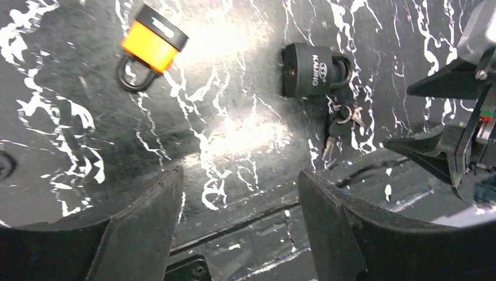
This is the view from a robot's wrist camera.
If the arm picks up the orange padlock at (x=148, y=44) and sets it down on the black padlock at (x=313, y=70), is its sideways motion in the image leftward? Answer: No.
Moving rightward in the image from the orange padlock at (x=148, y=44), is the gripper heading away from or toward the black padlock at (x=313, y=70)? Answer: Toward.
